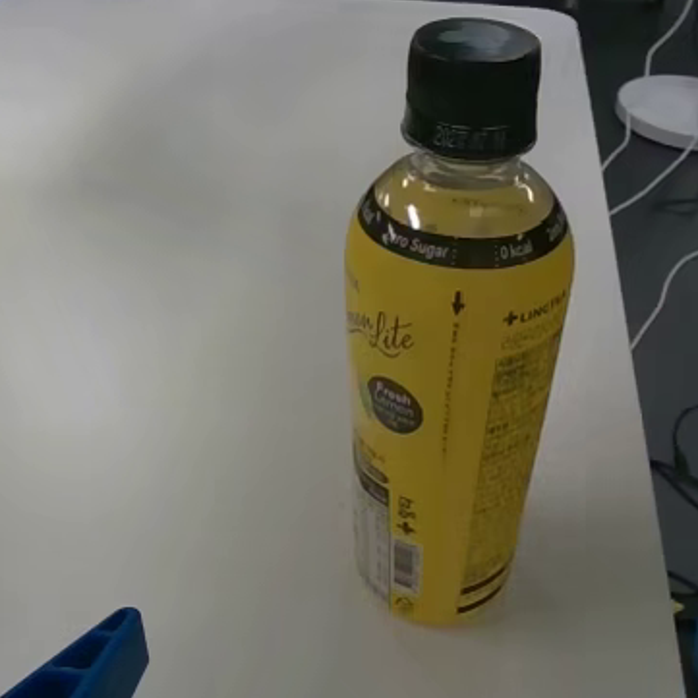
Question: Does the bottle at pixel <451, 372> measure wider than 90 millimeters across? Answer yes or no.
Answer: No.

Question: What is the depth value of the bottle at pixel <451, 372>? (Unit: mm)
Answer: 197 millimeters.

